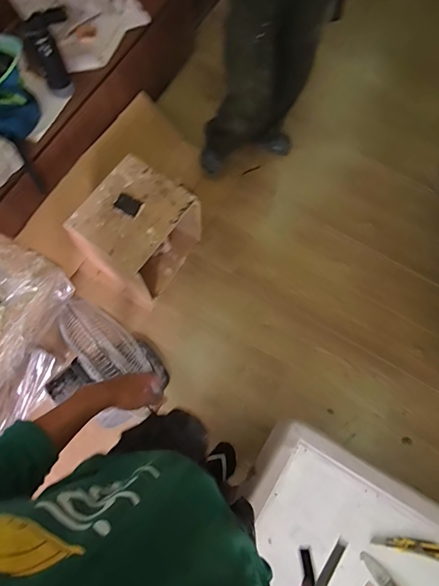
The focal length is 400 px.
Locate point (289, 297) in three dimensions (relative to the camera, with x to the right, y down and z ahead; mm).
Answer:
(274, 20, 1563)

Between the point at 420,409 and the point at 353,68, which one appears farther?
the point at 353,68

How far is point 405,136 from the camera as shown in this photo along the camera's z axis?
1970 mm

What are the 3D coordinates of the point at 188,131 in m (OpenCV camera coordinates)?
(-0.134, -0.694, 1.726)

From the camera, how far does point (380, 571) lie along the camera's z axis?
101.6cm

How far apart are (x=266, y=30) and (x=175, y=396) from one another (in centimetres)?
118.5

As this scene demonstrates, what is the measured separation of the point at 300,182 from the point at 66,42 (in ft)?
3.475

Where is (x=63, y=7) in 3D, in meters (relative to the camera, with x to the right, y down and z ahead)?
(-0.571, -1.040, 1.470)

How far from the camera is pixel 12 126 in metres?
1.258

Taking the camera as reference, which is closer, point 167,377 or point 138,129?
point 167,377

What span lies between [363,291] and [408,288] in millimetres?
164

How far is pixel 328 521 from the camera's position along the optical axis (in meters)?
1.052

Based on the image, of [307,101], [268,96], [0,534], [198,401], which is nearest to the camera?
[0,534]

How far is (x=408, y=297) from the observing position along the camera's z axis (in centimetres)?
153.2

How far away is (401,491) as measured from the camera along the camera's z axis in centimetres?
107.3

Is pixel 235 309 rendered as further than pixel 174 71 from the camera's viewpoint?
No

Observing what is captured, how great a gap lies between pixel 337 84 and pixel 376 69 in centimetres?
25.9

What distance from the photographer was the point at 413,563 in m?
1.017

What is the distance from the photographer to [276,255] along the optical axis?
1.638m

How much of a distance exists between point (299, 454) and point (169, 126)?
1387 millimetres

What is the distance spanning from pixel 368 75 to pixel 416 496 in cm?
207.6

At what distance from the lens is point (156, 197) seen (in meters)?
1.342

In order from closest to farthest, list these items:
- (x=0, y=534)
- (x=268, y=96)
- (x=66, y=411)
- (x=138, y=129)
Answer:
(x=0, y=534) < (x=66, y=411) < (x=268, y=96) < (x=138, y=129)
